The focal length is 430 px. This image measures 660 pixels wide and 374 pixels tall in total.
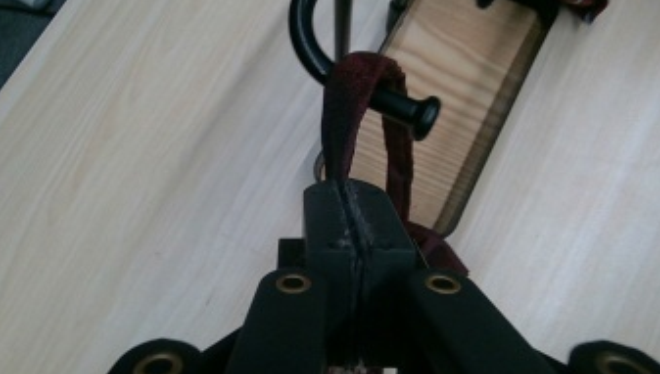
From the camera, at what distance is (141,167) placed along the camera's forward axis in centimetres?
32.0

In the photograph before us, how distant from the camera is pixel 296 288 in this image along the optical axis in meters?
0.073

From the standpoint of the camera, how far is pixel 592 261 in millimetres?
289

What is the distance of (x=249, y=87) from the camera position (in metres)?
0.330

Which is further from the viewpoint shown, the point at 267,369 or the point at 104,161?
the point at 104,161

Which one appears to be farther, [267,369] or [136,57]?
[136,57]

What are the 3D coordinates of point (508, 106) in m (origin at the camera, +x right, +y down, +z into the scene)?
(0.125, -0.057, 0.307)

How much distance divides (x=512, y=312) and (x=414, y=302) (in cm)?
24.5

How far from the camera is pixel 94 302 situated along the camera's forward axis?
0.979 ft

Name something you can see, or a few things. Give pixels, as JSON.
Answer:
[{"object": "dark maroon bow-tie strap", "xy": [349, 108]}]

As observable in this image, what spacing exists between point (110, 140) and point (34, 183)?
70mm

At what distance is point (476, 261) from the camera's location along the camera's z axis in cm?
29.2

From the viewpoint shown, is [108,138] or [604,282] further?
[108,138]

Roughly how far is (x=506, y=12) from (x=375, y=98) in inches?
10.76

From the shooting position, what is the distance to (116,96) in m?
0.334

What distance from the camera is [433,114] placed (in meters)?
0.097

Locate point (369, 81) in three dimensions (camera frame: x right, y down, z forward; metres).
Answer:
(0.009, -0.024, 0.096)

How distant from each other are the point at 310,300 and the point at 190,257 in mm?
255
